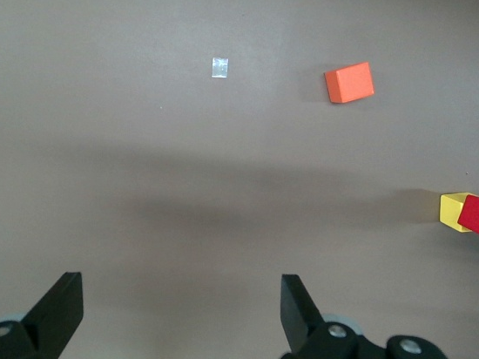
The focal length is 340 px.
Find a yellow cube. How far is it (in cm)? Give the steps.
Location: (451, 201)
Edges: (455, 228), (456, 193)
Apparent span = √((456 - 455)² + (228 - 193)²) = 35 px
True span ≈ 5.8 cm
Depth = focal length × true span / apparent span = 340 × 5.8 / 35 = 56.3 cm
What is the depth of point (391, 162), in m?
0.57
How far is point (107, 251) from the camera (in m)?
0.59
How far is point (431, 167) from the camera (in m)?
0.57
